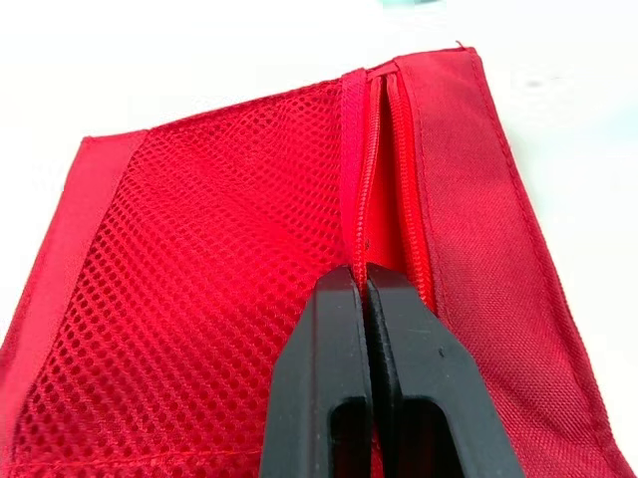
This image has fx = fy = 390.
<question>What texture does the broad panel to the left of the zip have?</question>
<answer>Mesh with small holes</answer>
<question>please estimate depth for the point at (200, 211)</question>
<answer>Depth: 14.5cm.</answer>
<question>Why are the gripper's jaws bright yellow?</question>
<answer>They are not yellow; they are dark grey or black.</answer>
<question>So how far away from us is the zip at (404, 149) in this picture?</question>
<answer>The depth is 11.8cm.</answer>
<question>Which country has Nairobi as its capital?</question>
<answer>Kenya</answer>
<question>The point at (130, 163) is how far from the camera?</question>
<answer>The point at (130, 163) sits about 17.3cm away.</answer>
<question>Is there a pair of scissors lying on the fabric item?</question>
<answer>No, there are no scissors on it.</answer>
